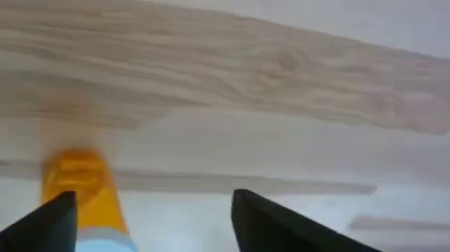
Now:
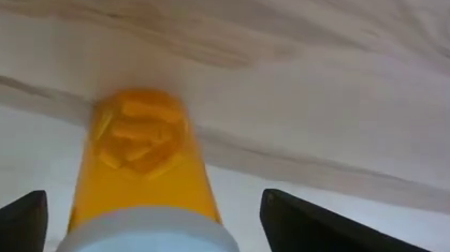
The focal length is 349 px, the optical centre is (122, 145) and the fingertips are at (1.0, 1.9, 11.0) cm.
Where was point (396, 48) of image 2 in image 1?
[226, 102]
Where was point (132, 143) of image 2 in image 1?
[72, 186]
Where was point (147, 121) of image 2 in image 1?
[79, 171]
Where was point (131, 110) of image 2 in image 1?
[67, 166]
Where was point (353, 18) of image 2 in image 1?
[196, 90]
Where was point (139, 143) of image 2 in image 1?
[76, 185]
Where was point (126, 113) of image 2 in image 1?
[64, 168]
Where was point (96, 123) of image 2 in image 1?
[45, 177]
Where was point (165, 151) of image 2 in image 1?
[94, 188]
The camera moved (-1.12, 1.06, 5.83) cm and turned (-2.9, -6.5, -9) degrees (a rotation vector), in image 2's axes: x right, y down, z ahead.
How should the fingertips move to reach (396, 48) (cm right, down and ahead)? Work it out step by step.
In image 1: (226, 102)
Lens distortion: small
With the camera's turn undone = (226, 102) rotated by (2.9, 6.5, 9) degrees = (279, 103)
Disparity in x = 279 - 396 = -117 px
Pixels from centre = 279 - 122 = 157 px
Depth = (focal length * move right - pixels from centre * move ahead) / disparity = (349 * (-1.12) - 157 * 5.83) / (-117) = (-390.88 - 915.31) / (-117) = -1306.19 / (-117) = 11.2 cm
Right of the camera = (x - centre x) * depth / focal length = (396 - 122) * 11.2 / 349 = 8.8 cm
Down from the camera = (y - centre y) * depth / focal length = (48 - 145) * 11.2 / 349 = -3.1 cm
From the fingertips = (right, down, depth) - fingertips = (8.8, -3.1, 11.2) - (1.0, 1.9, 11.0) = (7.8, -5.0, 0.2) cm
If I closed now, would that point be between the fingertips? no
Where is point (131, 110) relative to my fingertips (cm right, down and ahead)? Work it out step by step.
In image 1: (67, 166)
Lens distortion: small
With the camera's turn undone = (67, 166) rotated by (2.9, 6.5, 9) degrees = (106, 143)
Disparity in y = 143 - 110 = 33 px
Pixels from centre = 143 - 145 = -2 px
Depth = (focal length * move down - pixels from centre * move ahead) / disparity = (349 * 1.06 - (-2) * 5.83) / 33 = (369.94 - (-11.66)) / 33 = 381.6 / 33 = 11.6 cm
Right of the camera = (x - centre x) * depth / focal length = (131 - 122) * 11.6 / 349 = 0.3 cm
Down from the camera = (y - centre y) * depth / focal length = (110 - 145) * 11.6 / 349 = -1.2 cm
From the fingertips = (right, down, depth) - fingertips = (0.3, -1.2, 11.6) - (1.0, 1.9, 11.0) = (-0.7, -3.1, 0.6) cm
If I closed now, would that point be between the fingertips? no
